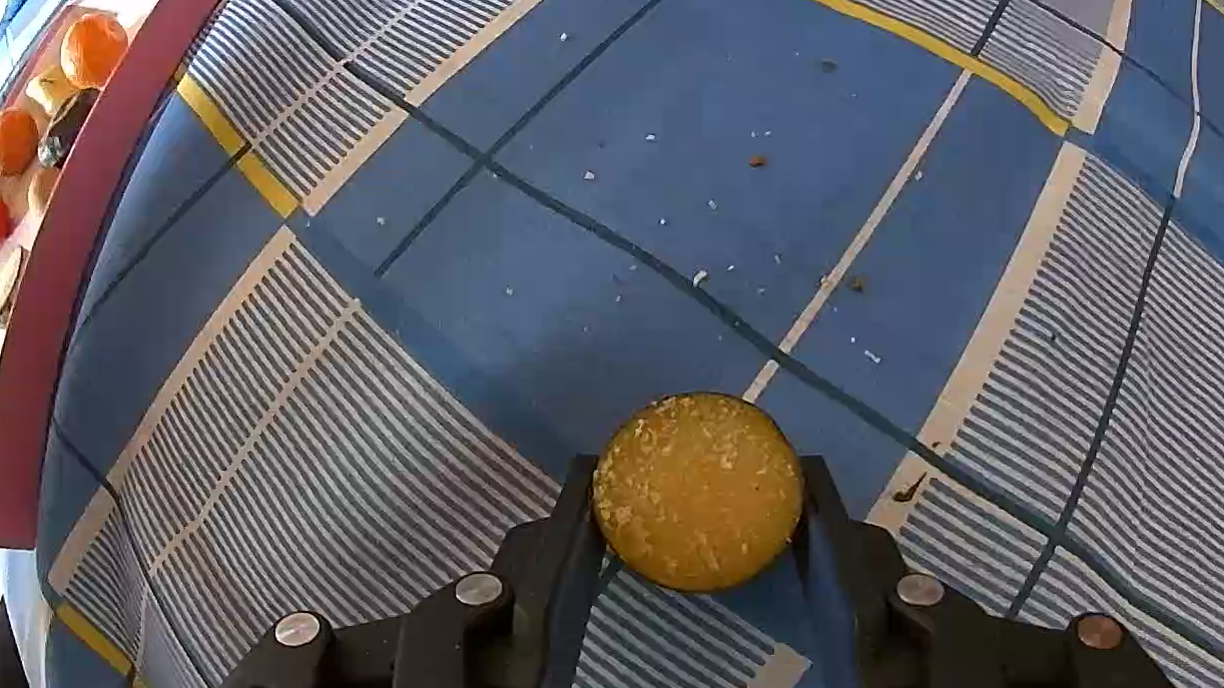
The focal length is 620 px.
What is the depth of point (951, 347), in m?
0.135
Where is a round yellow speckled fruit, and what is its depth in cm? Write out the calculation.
Position in the image: (696, 487)
Edges: (619, 555), (777, 429)
Apparent span = sqrt((777 - 619)^2 + (555 - 429)^2) = 202 px
Physical span: about 3.5 cm
Depth = focal length * physical span / apparent span = 620 * 3.5 / 202 = 10.7 cm
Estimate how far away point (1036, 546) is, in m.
0.116
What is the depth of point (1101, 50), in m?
0.167
